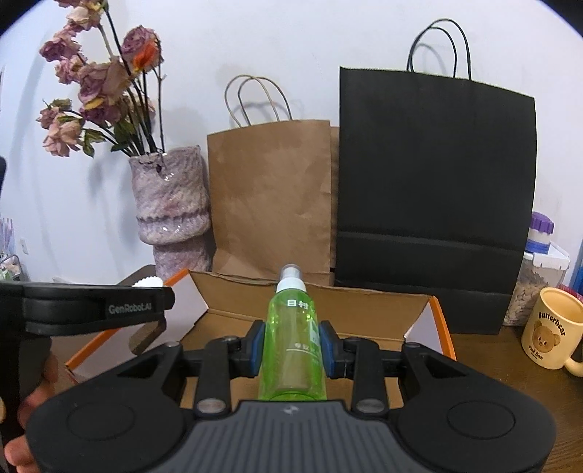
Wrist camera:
Q: How far back from the lens is the spot at (x=227, y=423)? Reply in plain English.
A: In camera coordinates, the spot at (x=227, y=423) has a depth of 5.0 cm.
Q: Which is farther away in this picture, the spot at (x=341, y=158) or the spot at (x=214, y=83)? Reply in plain English.
A: Comparing the spot at (x=214, y=83) and the spot at (x=341, y=158), the more distant object is the spot at (x=214, y=83).
Q: How far off is the spot at (x=474, y=171) from whoever took this picture? Reply in plain English.
A: The camera is separated from the spot at (x=474, y=171) by 24.6 cm.
Q: How far does the camera sit from the spot at (x=107, y=131)? Reply in plain English.
A: The distance from the camera to the spot at (x=107, y=131) comes out to 35.7 cm.
